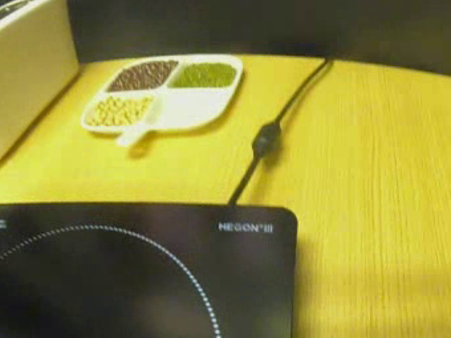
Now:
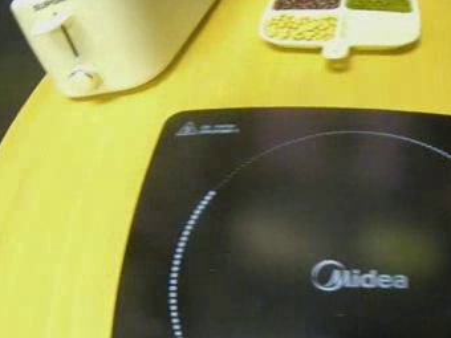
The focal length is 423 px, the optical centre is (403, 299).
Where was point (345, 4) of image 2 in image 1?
[169, 83]
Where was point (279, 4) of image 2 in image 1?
[112, 86]
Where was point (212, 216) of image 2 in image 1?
out of view
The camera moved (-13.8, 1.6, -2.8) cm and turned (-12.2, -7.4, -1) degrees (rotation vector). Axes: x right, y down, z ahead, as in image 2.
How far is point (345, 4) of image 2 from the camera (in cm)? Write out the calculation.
In image 1: (169, 83)
Lens distortion: too large to triangulate
Depth by eye ≈ 33.6 cm
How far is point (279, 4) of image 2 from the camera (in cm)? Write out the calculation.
In image 1: (112, 86)
Lens distortion: too large to triangulate
Depth by eye ≈ 32.4 cm
